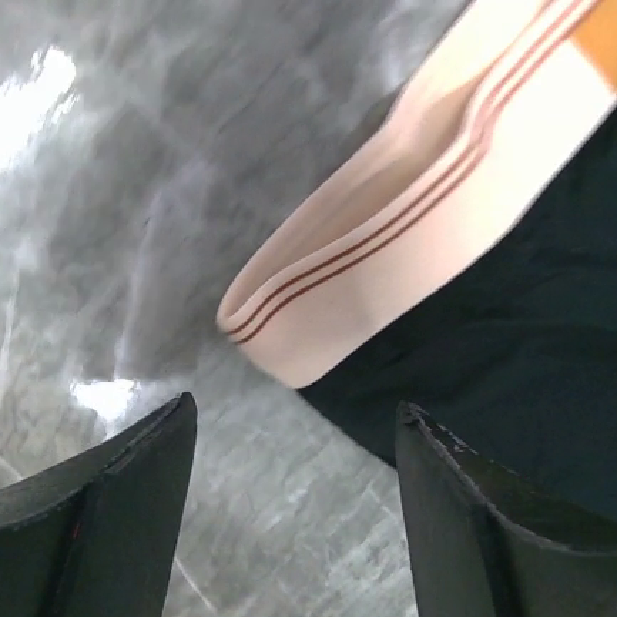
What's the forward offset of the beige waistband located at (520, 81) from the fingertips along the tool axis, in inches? about 2.7 in
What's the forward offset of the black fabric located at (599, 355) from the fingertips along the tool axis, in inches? about 1.5 in
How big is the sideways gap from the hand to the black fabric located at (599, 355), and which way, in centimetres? 10.1 cm right
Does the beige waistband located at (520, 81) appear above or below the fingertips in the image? above
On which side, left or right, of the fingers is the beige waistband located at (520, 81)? right
